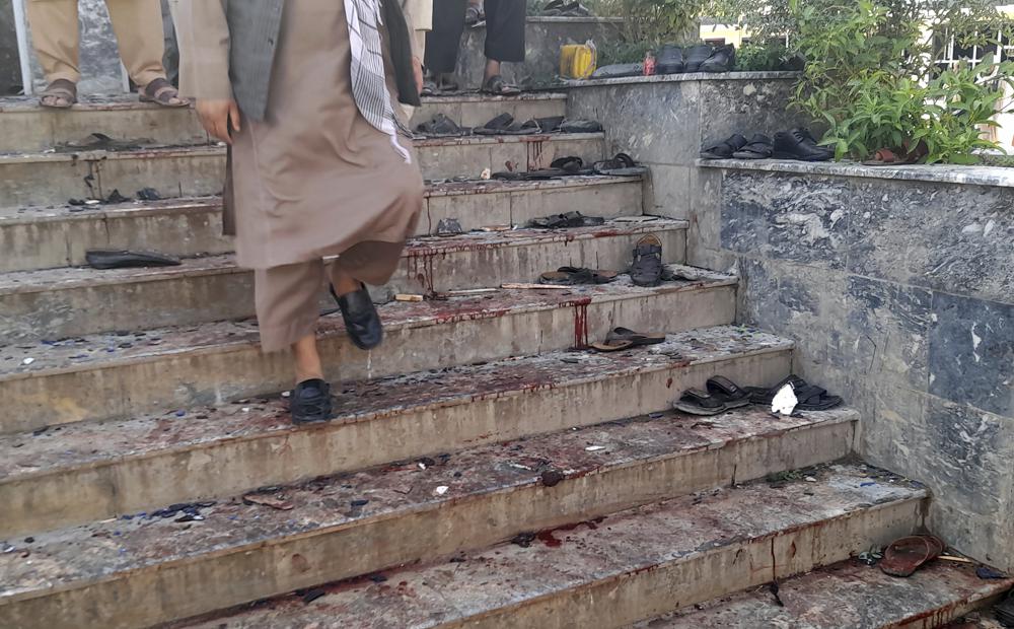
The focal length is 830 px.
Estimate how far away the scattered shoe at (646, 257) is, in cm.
435.7
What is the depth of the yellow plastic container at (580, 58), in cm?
580.1
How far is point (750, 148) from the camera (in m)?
4.34
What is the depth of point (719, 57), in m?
4.60
